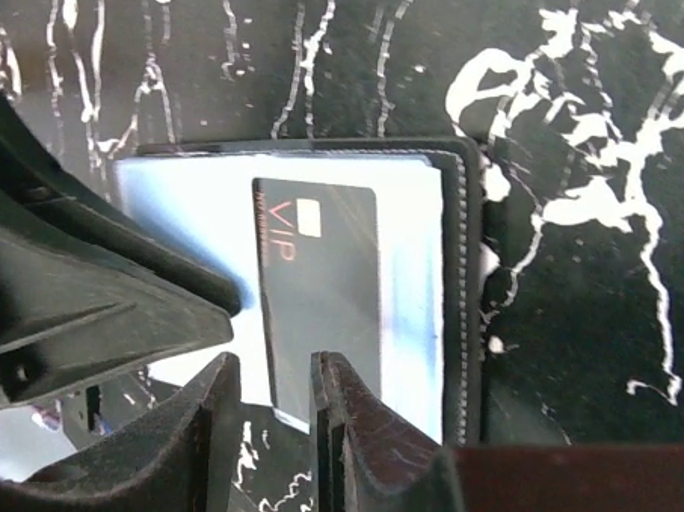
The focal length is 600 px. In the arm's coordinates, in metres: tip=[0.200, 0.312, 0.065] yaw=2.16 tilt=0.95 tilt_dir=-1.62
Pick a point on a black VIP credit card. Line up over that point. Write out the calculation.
Black VIP credit card: pixel (316, 233)
Going straight down, the gripper lands at: (372, 321)
Offset right in the image: about -0.023 m
Offset up in the image: about 0.021 m
Image right, in the arm's axes = (cos(yaw), sin(yaw)) = (cos(2.16), sin(2.16)) = (-0.556, 0.831)
Image up, in the arm's axes = (-sin(yaw), cos(yaw)) = (-0.831, -0.556)
Move = offset right * image right + offset up * image up = -0.023 * (-0.556, 0.831) + 0.021 * (-0.831, -0.556) = (-0.005, -0.031) m
Goal = tip + move = (0.200, 0.312) + (-0.005, -0.031) = (0.195, 0.281) m
Distance to move = sqrt((-0.005)^2 + (-0.031)^2) = 0.031 m
Lined up to begin with (within 0.02 m)? 0.031 >= 0.02, so no
